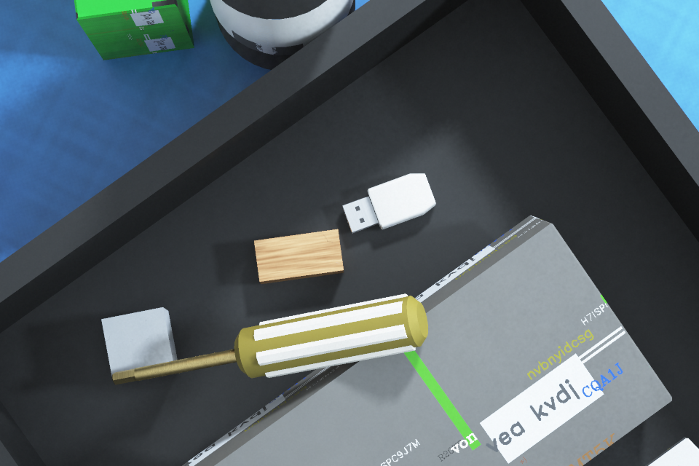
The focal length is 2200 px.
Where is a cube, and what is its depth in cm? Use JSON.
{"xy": [139, 339], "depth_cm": 89.0}
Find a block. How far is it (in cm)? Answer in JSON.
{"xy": [298, 256], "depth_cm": 90.4}
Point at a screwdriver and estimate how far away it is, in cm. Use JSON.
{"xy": [311, 341], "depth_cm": 85.0}
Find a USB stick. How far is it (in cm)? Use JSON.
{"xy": [391, 203], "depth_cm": 91.0}
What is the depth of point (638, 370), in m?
0.871
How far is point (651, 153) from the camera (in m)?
0.888
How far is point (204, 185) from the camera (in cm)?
91.5
